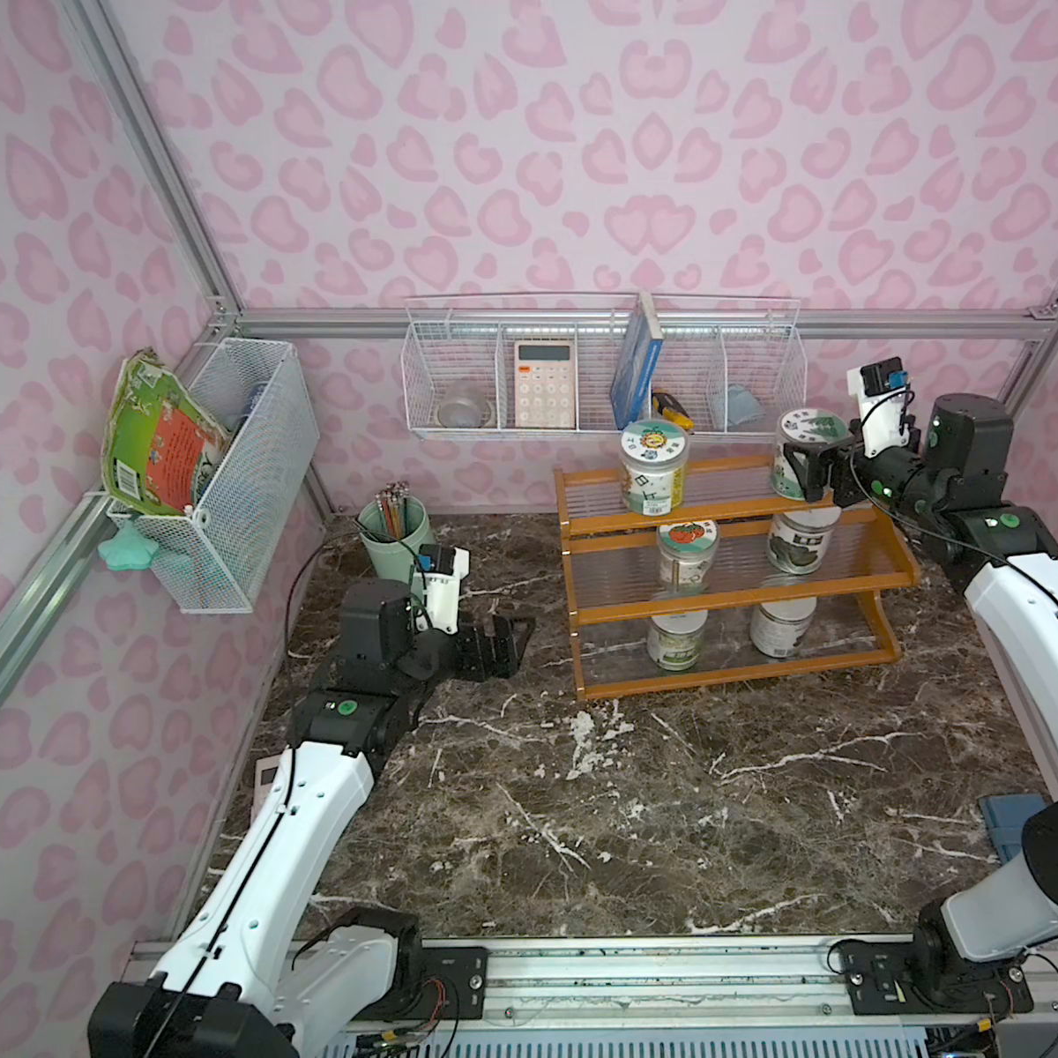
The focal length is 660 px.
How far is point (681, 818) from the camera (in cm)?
87.4
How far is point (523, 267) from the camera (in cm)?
93.3
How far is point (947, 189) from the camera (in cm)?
86.1
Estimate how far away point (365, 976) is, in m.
0.59
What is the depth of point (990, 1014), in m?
0.72
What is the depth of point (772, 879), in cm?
82.4
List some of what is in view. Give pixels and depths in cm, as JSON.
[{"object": "coloured pencils bundle", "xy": [392, 497], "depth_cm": 100.8}, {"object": "clear glass bowl", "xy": [461, 412], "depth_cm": 97.2}, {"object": "white mesh side basket", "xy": [213, 555], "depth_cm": 73.8}, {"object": "mint green star toy", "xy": [128, 548], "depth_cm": 63.7}, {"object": "green red snack bag", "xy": [161, 450], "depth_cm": 75.1}, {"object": "white pink calculator", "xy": [547, 394], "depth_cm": 96.1}]
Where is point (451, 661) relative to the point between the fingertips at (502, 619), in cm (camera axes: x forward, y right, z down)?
-10.9, -3.4, 3.4
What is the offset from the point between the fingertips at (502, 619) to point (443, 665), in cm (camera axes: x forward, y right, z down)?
-12.0, -4.0, 3.6
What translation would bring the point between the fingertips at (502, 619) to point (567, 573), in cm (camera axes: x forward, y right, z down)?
11.9, 7.1, -5.3
